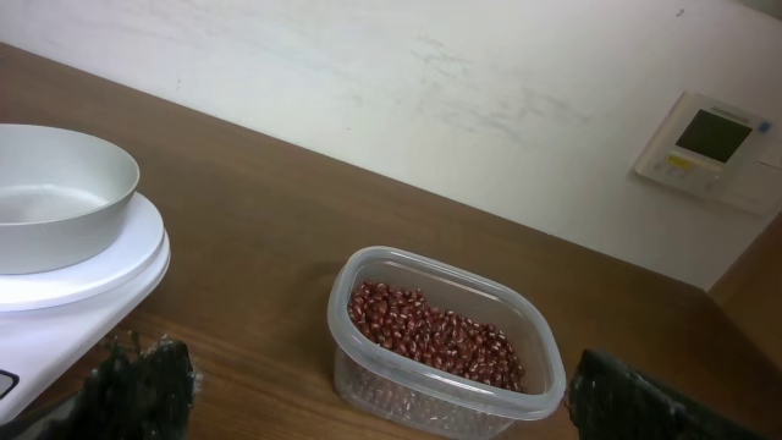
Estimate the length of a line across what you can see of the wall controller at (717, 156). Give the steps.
Physical size ≈ 12.9 cm
Edge pixels: (702, 197), (736, 108)
Size in the image = √((736 - 702)² + (197 - 108)²) = 95 px
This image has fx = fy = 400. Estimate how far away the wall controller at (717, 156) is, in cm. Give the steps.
Distance = focal length × physical size / size in the image = 400 × 12.9 / 95 = 54.3 cm
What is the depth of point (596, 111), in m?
0.553
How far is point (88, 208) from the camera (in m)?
0.289
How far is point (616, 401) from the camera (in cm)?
7.8
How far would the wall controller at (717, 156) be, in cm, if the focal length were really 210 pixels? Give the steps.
Distance = focal length × physical size / size in the image = 210 × 12.9 / 95 = 28.5 cm
